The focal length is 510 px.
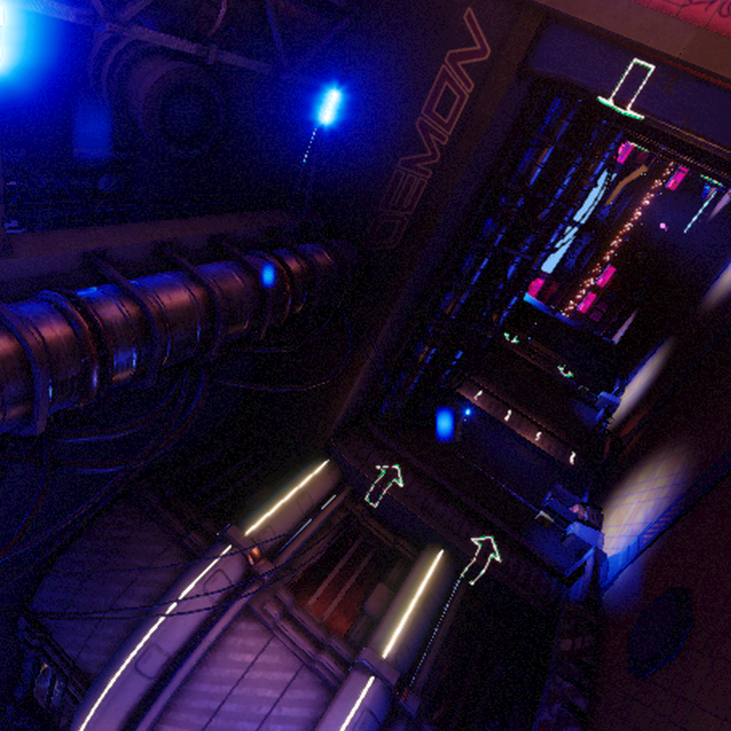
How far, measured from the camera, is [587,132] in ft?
51.0

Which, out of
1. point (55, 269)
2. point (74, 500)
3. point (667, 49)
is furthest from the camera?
point (74, 500)

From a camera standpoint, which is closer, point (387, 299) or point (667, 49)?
point (667, 49)

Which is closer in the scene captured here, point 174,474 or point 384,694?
point 384,694

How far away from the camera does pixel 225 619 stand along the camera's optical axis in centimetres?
1282

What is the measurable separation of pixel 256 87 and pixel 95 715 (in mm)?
17071

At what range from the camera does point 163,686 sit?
40.1 ft

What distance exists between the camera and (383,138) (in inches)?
532

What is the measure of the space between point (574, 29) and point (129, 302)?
10.9 meters

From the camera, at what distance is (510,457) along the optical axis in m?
22.9

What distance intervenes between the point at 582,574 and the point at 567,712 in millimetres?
5767

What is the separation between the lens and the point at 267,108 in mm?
15146

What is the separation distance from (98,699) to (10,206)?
11027 mm

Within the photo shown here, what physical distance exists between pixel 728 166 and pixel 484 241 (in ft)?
29.3

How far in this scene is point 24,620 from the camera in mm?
13670

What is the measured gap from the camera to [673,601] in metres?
11.8

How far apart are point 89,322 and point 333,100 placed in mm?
8440

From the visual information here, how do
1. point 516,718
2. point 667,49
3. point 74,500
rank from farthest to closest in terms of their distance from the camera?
point 516,718 > point 74,500 > point 667,49

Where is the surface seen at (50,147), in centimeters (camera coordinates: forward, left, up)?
(1353, 873, 607)

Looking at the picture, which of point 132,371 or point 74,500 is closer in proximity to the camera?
point 132,371

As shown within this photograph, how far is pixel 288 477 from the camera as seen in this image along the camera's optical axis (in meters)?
17.9

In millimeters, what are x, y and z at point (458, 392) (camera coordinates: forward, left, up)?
(24712, -4355, -1212)

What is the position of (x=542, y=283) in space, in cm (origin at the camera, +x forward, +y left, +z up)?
(4767, -1612, 769)
